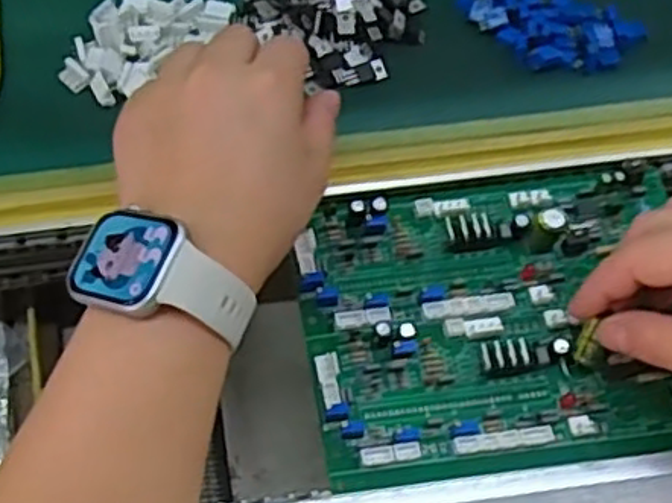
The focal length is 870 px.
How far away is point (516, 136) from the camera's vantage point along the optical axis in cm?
41.8

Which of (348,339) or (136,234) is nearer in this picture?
(136,234)

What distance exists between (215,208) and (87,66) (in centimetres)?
16.0

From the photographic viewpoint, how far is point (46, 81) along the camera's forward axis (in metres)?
0.417

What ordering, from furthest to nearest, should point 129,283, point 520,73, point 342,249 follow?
1. point 520,73
2. point 342,249
3. point 129,283

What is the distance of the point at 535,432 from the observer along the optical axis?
0.363 m

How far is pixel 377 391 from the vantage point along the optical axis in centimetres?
36.8

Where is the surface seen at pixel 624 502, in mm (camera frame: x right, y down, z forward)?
(110, 97, 345)

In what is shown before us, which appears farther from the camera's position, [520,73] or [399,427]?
[520,73]

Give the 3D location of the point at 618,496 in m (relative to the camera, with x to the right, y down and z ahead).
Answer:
(0.108, 0.095, 0.345)

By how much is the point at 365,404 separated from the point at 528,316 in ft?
0.273

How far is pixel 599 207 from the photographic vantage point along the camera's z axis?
1.364ft

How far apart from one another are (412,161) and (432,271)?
0.053 metres

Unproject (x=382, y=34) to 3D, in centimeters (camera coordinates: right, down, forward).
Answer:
(2.2, -10.7, 43.9)

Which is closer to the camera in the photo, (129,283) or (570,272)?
(129,283)

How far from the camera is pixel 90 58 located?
0.418 meters

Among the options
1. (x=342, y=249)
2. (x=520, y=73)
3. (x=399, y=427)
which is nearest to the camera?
(x=399, y=427)

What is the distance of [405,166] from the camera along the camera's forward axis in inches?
16.07

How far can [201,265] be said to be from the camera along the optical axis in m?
0.286

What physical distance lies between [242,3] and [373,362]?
20.0 cm

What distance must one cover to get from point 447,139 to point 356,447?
5.92 inches

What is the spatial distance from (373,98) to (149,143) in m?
0.146

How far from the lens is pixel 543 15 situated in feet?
1.478
